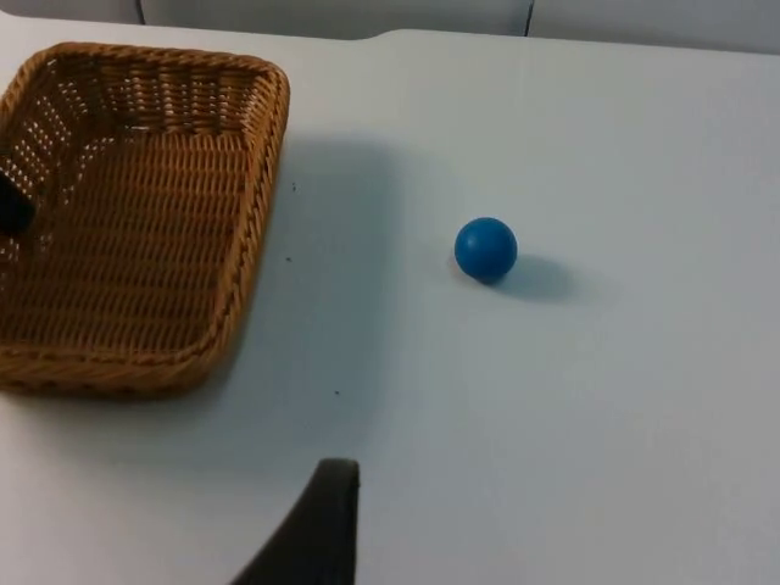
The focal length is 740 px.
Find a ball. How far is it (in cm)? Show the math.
Location: (486, 250)
Opposite edges: (460, 231), (512, 267)
Apparent size = √((512 − 460)² + (267 − 231)²) = 63 px
Real size ≈ 4.2 cm
Depth = focal length × real size ÷ apparent size = 740 × 4.2 ÷ 63 = 49.3 cm
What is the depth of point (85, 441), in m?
0.417
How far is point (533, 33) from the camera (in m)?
0.732
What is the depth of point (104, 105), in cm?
56.9
